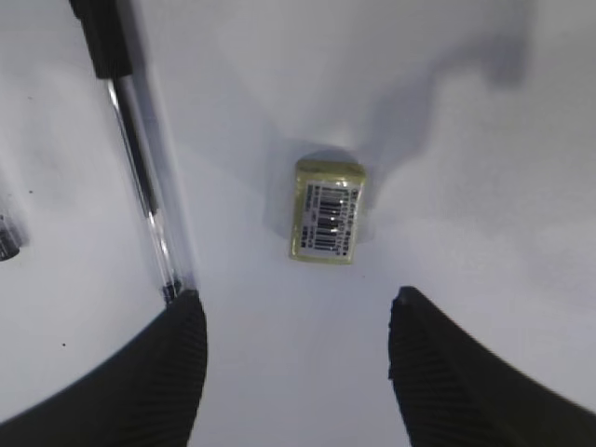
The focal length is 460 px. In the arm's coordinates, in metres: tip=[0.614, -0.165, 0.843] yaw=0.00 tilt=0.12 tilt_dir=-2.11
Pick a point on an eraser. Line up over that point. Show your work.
Eraser: at (327, 222)
Spot straight below the gripper: (299, 233)
Gap right in the image ~ 0.009 m
Gap up in the image ~ 0.004 m
Image right, in the arm's axes = (cos(yaw), sin(yaw)) = (cos(0.00), sin(0.00)) = (1.000, 0.000)
Image up, in the arm's axes = (-sin(yaw), cos(yaw)) = (0.000, 1.000)
Move = gap right * image right + gap up * image up = 0.009 * (1.000, 0.000) + 0.004 * (0.000, 1.000) = (0.009, 0.004) m
Goal = tip + move = (0.614, -0.165) + (0.009, 0.004) = (0.623, -0.161) m
Length of the move = sqrt(0.009**2 + 0.004**2) = 0.010 m
Lined up to begin with (within 0.02 m)? 0.010 < 0.02, so yes
